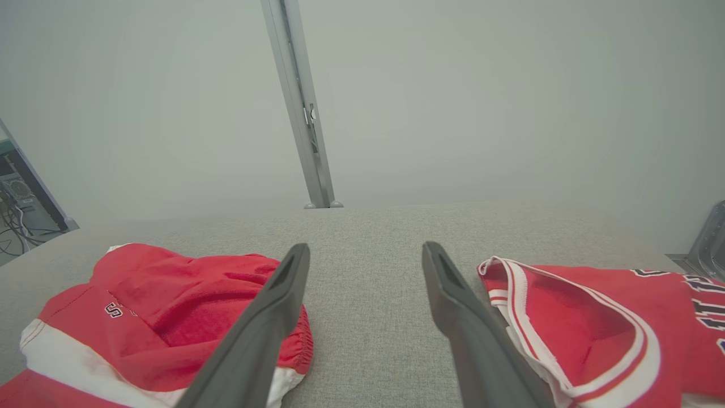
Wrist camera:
From this vantage point, how far off is the jersey at (594, 317), in inches? Leave out the unit.
8.1
Depth to pixel (224, 121), please. Measure in inches. Leave out the unit.
28.5
How far do you reckon the jersey at (594, 317) is from the garment at (158, 300), in inches? Leave out the unit.
14.6
Please determine how far apart pixel (224, 121) and pixel (107, 273) are. Measure in inches. Leave out the unit.
20.5
Work out how far the garment at (158, 300) is from the camera's viewpoint. Measure in inches. Leave out the unit.
10.1
